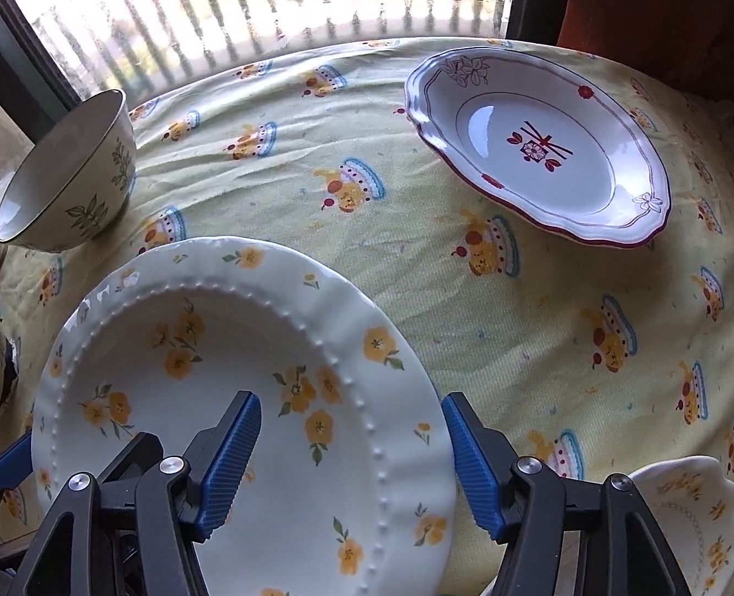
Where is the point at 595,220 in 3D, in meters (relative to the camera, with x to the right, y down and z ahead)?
(0.125, -0.044, 0.150)

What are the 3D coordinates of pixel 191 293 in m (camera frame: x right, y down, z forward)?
(-0.073, -0.002, 0.127)

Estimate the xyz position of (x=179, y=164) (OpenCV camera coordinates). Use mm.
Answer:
(-131, -97, 198)

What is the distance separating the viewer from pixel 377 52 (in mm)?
229

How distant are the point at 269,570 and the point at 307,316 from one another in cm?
10.6

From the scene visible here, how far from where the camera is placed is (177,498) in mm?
61

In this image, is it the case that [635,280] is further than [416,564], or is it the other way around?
[635,280]

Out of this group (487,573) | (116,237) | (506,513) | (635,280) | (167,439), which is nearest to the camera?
(506,513)

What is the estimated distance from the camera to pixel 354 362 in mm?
110

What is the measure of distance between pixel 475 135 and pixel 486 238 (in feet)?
0.238

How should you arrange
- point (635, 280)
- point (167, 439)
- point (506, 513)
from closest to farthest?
1. point (506, 513)
2. point (167, 439)
3. point (635, 280)

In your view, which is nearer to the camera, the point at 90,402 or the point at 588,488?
the point at 588,488

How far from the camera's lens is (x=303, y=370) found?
122mm

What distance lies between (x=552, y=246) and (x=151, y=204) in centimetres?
24.7

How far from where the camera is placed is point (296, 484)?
11.5 cm

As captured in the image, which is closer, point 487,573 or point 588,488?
point 588,488

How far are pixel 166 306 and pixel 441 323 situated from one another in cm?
12.2

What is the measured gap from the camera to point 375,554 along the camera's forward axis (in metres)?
0.084

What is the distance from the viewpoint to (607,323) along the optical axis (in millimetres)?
143

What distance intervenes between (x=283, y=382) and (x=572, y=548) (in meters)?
0.154

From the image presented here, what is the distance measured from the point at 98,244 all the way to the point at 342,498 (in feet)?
0.729

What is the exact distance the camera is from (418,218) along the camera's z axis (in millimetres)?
169

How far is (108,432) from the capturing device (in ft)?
0.397
